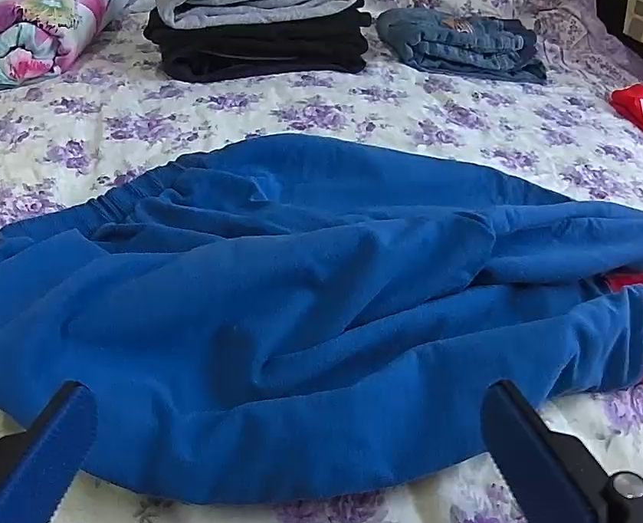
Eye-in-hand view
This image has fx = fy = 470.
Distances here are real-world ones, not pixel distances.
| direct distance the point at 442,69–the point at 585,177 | 282 millimetres |
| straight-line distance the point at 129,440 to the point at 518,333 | 156 millimetres |
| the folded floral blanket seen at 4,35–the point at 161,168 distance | 367 millimetres |
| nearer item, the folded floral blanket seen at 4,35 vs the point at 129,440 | the point at 129,440 |
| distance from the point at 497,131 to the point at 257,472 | 420 millimetres |
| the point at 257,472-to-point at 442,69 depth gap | 444 millimetres |
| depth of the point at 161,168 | 317 millimetres |
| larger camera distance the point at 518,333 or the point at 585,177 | the point at 585,177 |
